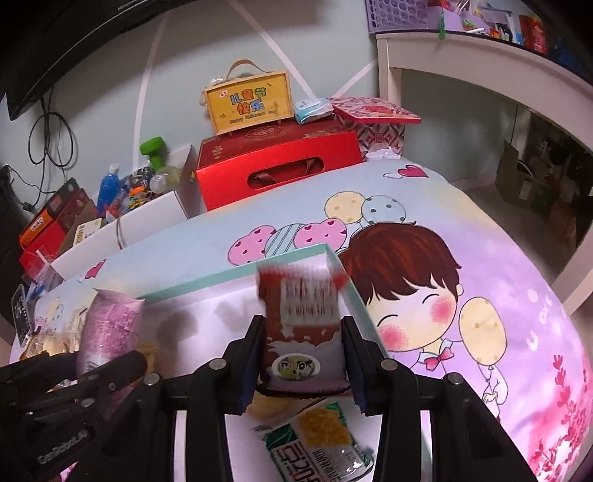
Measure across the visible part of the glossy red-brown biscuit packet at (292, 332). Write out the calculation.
Actual size ≈ 3.5 cm
Edges: (265, 332), (340, 332)
Apparent size = 340 - 265 = 75 px
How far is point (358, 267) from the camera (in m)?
0.224
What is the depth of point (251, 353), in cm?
8.6
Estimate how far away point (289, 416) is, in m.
0.141
